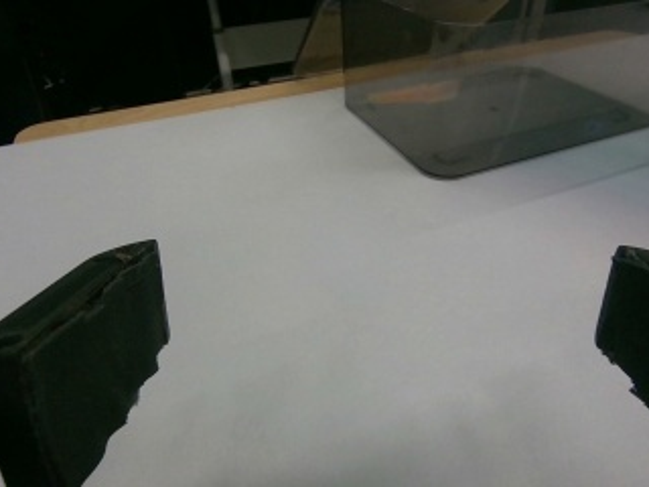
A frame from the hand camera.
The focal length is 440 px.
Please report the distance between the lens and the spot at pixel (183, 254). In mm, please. Close to 254 mm.
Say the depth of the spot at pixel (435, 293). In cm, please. It's 22.0 cm away.
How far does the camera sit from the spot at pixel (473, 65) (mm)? Roughly 250 mm.
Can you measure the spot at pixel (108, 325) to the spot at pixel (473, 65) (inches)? Roughly 9.6 in.
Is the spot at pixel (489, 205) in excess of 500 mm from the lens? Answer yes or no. no
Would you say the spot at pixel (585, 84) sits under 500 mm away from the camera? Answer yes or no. yes
